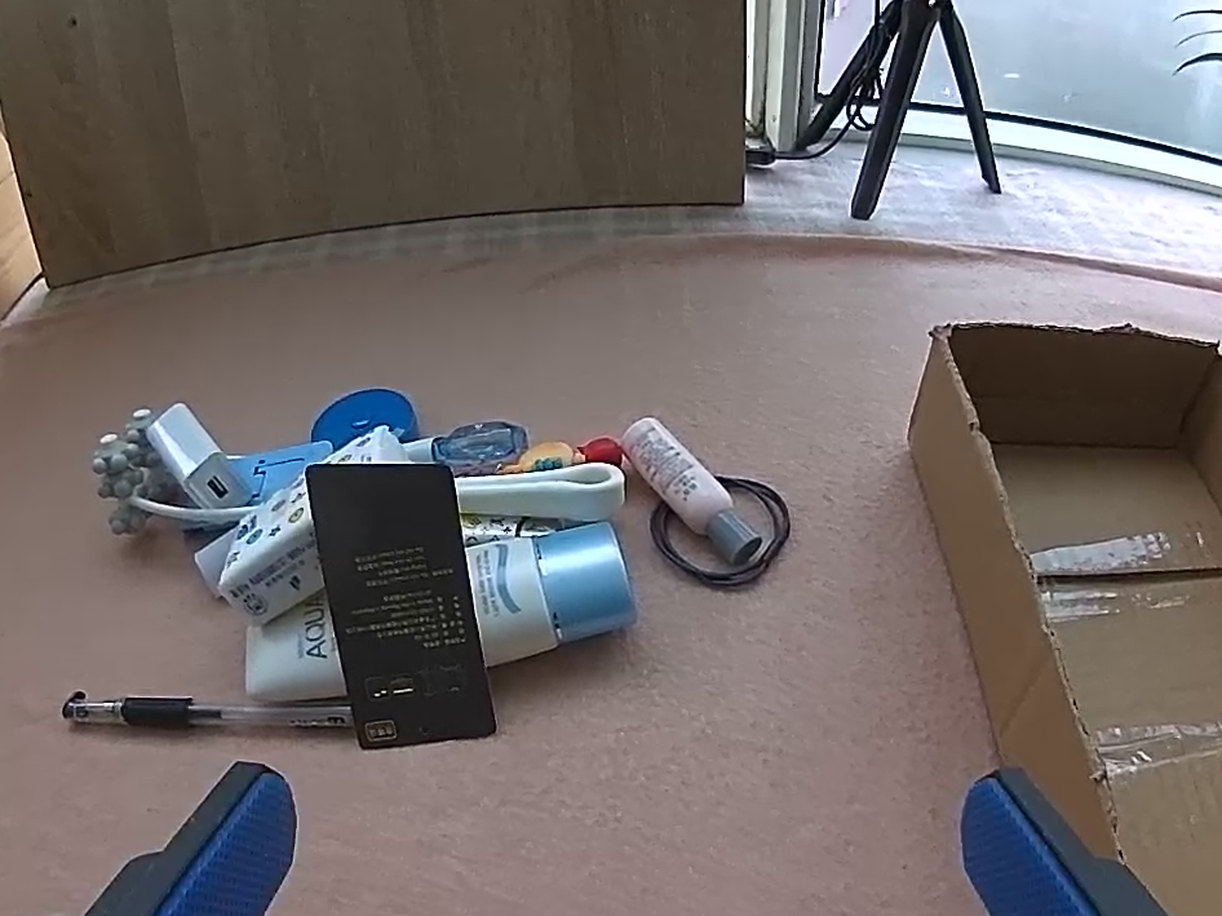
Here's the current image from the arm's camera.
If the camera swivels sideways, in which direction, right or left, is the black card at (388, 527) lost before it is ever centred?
right
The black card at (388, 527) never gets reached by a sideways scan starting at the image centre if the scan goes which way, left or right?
right
